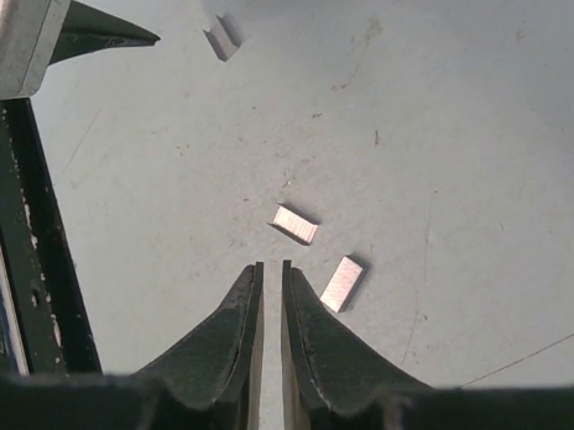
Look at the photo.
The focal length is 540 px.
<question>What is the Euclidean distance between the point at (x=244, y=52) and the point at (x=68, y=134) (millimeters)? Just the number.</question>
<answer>170</answer>
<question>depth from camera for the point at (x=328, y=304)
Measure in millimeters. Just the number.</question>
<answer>267</answer>
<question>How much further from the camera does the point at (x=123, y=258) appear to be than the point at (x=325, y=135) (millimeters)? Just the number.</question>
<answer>78</answer>
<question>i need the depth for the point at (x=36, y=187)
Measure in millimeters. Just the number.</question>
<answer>430</answer>
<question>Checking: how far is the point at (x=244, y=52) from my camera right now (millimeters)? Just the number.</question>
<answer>314</answer>
